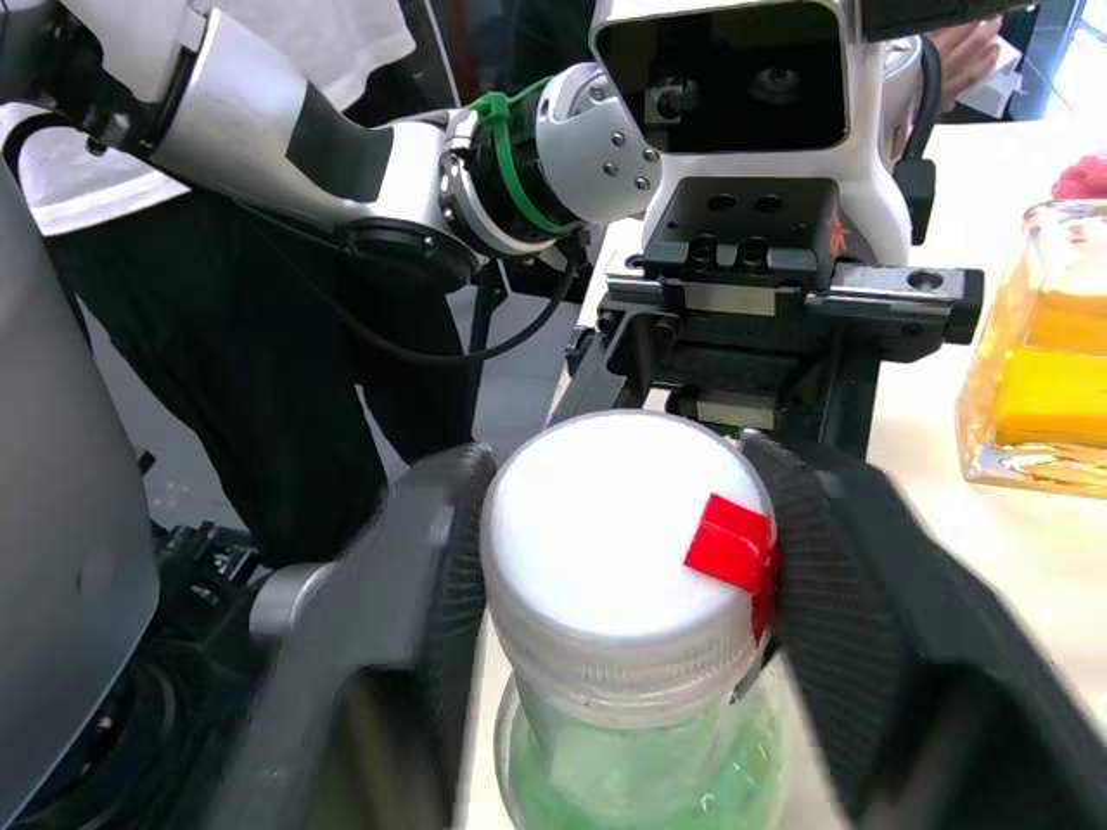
For this image, determine the depth of the yellow square bottle. I need it in cm. Reply in plain English.
The yellow square bottle lies at roughly 27.9 centimetres from the camera.
Okay, and how long is the white cap? I need it in cm. Reply in plain English.
The longest visible dimension of the white cap is 4.0 centimetres.
Looking at the picture, what's the actual width of the white cap? I need it in cm. Reply in plain English.
A grasp on the white cap requires a jaw opening of about 2.7 centimetres.
